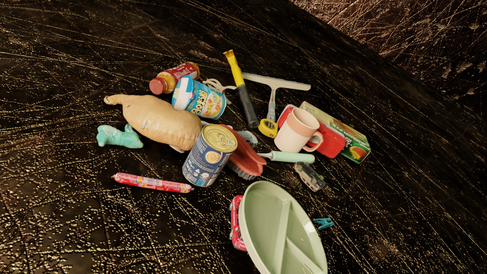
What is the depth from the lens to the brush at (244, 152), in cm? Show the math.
Opposite edges: (219, 124), (262, 168)
Physical size parallel to the image plane ≈ 14.1 cm
Apparent size = √((262 - 219)² + (168 - 124)²) = 62 px
Focal length ≈ 350 px
Depth = focal length · physical size / apparent size = 350 · 14.1 / 62 = 79.6 cm
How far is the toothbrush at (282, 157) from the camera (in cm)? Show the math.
Opposite edges: (257, 154), (314, 159)
Physical size parallel to the image plane ≈ 14.9 cm
Apparent size = √((314 - 257)² + (159 - 154)²) = 57 px
Depth = focal length · physical size / apparent size = 350 · 14.9 / 57 = 91.5 cm
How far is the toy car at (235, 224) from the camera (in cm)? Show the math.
Opposite edges: (236, 195), (241, 250)
Physical size parallel to the image plane ≈ 10.6 cm
Apparent size = √((241 - 236)² + (250 - 195)²) = 55 px
Depth = focal length · physical size / apparent size = 350 · 10.6 / 55 = 67.5 cm
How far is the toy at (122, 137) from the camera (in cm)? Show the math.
Opposite edges: (96, 136), (139, 136)
Physical size parallel to the image plane ≈ 8.5 cm
Apparent size = 139 - 96 = 43 px
Depth = focal length · physical size / apparent size = 350 · 8.5 / 43 = 69.2 cm
